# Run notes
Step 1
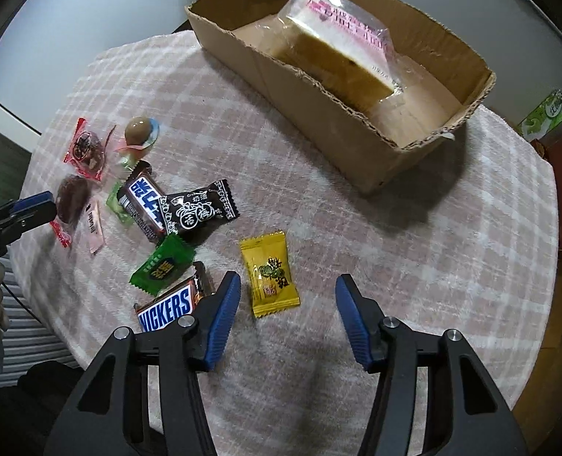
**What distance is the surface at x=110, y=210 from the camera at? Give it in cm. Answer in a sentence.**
That's 16 cm.

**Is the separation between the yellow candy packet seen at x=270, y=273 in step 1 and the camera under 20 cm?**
yep

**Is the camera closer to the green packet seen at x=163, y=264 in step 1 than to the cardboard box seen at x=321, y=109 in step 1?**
nope

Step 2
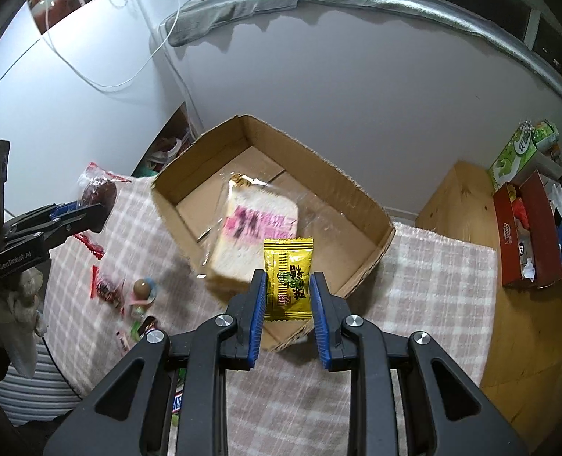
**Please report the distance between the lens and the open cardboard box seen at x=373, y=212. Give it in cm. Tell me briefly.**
Approximately 21 cm.

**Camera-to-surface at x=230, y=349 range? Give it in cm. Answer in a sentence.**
I'd say 7 cm.

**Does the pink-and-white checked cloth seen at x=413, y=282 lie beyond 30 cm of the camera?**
nope

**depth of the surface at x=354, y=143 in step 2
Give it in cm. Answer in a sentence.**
I'd estimate 67 cm.

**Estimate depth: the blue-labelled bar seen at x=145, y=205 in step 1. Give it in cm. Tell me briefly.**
Roughly 13 cm.

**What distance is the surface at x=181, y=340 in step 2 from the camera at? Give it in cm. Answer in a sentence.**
The camera is 7 cm from the surface at x=181, y=340 in step 2.

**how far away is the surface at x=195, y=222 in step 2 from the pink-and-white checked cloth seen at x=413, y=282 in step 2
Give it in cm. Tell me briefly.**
About 28 cm.

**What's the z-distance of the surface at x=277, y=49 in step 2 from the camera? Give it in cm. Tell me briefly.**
Around 44 cm.

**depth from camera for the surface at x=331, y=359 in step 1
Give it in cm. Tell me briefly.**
Estimated at 12 cm.

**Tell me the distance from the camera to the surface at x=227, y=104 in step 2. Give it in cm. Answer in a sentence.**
Its depth is about 66 cm.

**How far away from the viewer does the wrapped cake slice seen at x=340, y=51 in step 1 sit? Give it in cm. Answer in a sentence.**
The camera is 9 cm from the wrapped cake slice seen at x=340, y=51 in step 1.

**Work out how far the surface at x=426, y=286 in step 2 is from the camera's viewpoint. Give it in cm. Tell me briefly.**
22 cm.

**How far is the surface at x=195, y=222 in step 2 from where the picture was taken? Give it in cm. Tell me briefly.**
Roughly 29 cm.

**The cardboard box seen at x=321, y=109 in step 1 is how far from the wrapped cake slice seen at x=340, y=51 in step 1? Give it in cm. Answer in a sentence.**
They're about 4 cm apart.

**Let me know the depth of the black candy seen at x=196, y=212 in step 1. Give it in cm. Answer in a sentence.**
It's roughly 13 cm from the lens.

